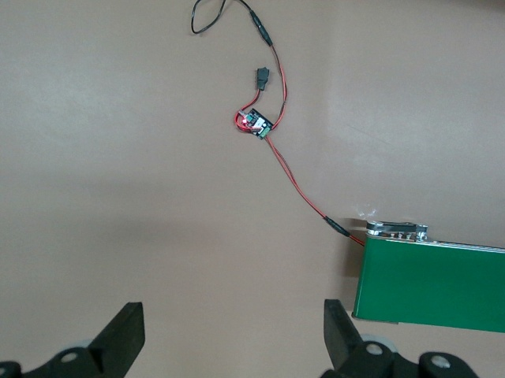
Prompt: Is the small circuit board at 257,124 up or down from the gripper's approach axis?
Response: up

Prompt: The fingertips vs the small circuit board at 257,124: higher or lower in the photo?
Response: lower

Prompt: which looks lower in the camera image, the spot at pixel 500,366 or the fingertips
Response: the spot at pixel 500,366

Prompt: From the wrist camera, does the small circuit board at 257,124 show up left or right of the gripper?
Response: right

